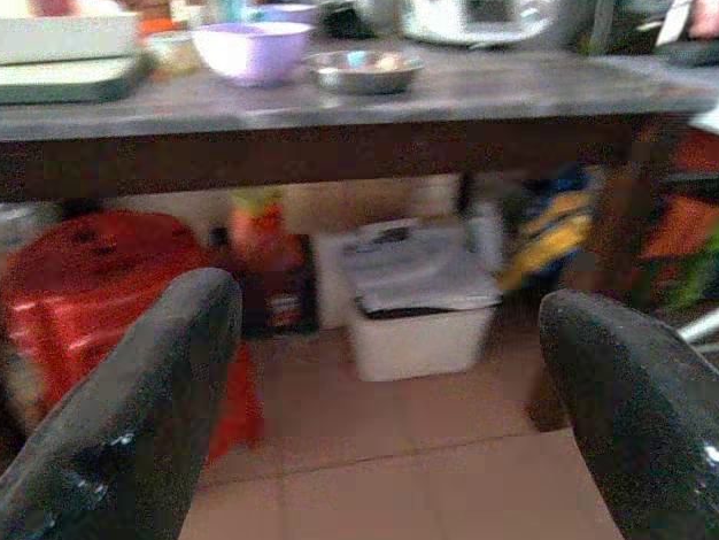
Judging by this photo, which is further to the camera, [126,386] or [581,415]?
[581,415]

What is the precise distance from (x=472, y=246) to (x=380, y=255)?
0.239 m

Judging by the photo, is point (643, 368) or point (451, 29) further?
point (451, 29)

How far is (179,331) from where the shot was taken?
73 millimetres

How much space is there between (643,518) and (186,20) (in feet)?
3.527

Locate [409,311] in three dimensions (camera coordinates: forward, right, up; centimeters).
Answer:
(100.1, 10.8, -9.0)

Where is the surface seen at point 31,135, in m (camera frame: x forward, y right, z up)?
(0.455, -0.323, 0.133)

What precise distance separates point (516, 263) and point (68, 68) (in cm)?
94.6

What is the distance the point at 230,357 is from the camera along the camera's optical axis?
0.316ft

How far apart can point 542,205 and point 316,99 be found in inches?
27.18

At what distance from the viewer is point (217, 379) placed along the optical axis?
86 millimetres

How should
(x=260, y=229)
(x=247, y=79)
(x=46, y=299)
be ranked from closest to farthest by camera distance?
(x=247, y=79)
(x=46, y=299)
(x=260, y=229)

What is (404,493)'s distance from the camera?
896 millimetres

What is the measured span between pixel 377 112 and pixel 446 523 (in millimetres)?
739

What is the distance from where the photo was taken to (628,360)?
72 millimetres

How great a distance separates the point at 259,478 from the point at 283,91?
733mm

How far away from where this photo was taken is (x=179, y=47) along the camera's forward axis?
2.109 feet

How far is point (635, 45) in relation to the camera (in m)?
0.943

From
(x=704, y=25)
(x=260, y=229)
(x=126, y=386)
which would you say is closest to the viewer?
(x=126, y=386)

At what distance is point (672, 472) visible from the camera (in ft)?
0.202

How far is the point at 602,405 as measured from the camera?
0.078 m

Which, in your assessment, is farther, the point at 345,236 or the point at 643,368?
the point at 345,236

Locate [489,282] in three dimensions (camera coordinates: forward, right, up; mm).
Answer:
(1024, 288, -26)
